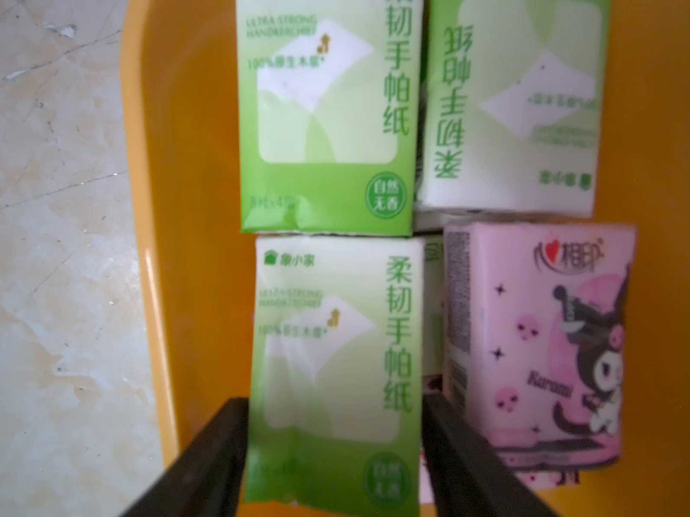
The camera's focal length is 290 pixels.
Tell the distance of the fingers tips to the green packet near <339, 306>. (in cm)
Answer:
Distance is 3.9cm.
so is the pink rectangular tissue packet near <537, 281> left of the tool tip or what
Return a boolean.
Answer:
false
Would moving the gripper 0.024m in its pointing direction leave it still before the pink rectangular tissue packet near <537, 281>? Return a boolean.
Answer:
false
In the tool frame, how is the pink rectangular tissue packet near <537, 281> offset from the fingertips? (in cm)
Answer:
It's 6.1cm right, 4.3cm up and 1.2cm forward in the gripper's frame.
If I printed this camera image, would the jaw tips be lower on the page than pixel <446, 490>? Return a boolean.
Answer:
False.
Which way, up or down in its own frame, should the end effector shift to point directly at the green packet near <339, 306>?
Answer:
In the gripper frame, the vertical direction toward the green packet near <339, 306> is up.
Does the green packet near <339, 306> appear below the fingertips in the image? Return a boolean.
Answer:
False.
